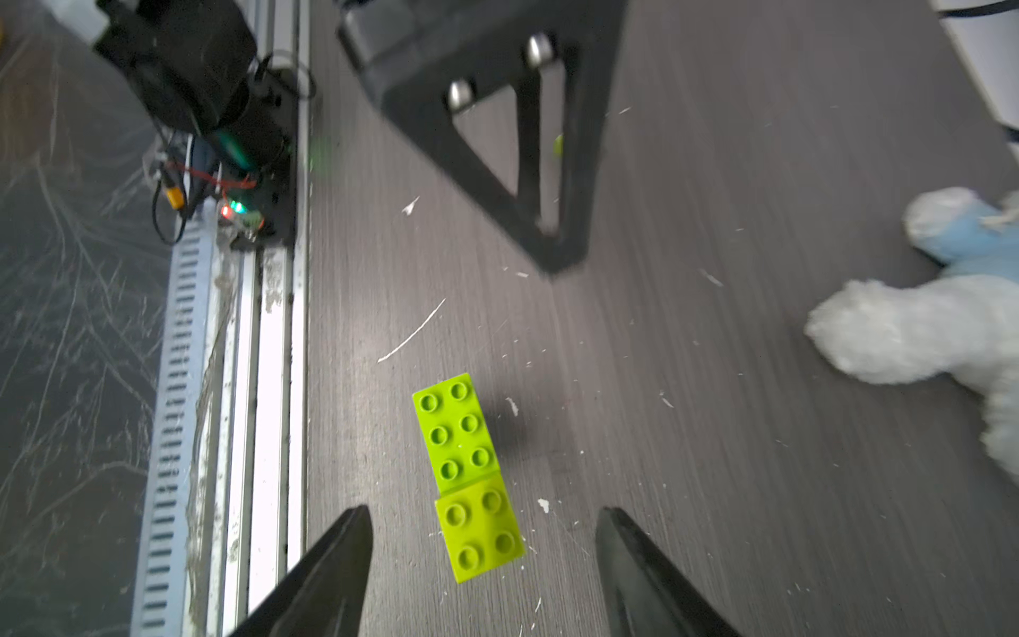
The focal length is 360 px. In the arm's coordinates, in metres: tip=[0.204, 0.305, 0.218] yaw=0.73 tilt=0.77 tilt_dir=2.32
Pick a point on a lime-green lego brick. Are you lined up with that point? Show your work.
Lime-green lego brick: at (475, 509)
Going straight down, the gripper lands at: (497, 494)
Offset right in the image ~ -0.009 m
Offset up in the image ~ -0.005 m
Image right, in the arm's axes = (cos(yaw), sin(yaw)) = (cos(0.73), sin(0.73)) = (0.745, 0.667)
Image up, in the arm's axes = (-sin(yaw), cos(yaw)) = (-0.667, 0.745)
Move = offset right * image right + offset up * image up = -0.009 * (0.745, 0.667) + (-0.005) * (-0.667, 0.745) = (-0.003, -0.010) m
Goal = tip + move = (0.204, 0.305) + (-0.003, -0.010) = (0.201, 0.295) m
Length of the move = sqrt((-0.003)**2 + (-0.010)**2) = 0.010 m
Lined up (within 0.02 m)? 0.010 < 0.02, so yes
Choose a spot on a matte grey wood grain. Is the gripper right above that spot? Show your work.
Matte grey wood grain: at (819, 492)
Going straight down, the gripper lands at: (497, 494)
Offset right in the image ~ 0.253 m
Offset up in the image ~ -0.011 m
Image right, in the arm's axes = (cos(yaw), sin(yaw)) = (cos(0.73), sin(0.73)) = (0.745, 0.667)
Image up, in the arm's axes = (-sin(yaw), cos(yaw)) = (-0.667, 0.745)
Move = offset right * image right + offset up * image up = 0.253 * (0.745, 0.667) + (-0.011) * (-0.667, 0.745) = (0.196, 0.161) m
Goal = tip + move = (0.204, 0.305) + (0.196, 0.161) = (0.400, 0.466) m
Length of the move = sqrt(0.196**2 + 0.161**2) = 0.254 m
Lined up (within 0.02 m)? 0.254 >= 0.02, so no
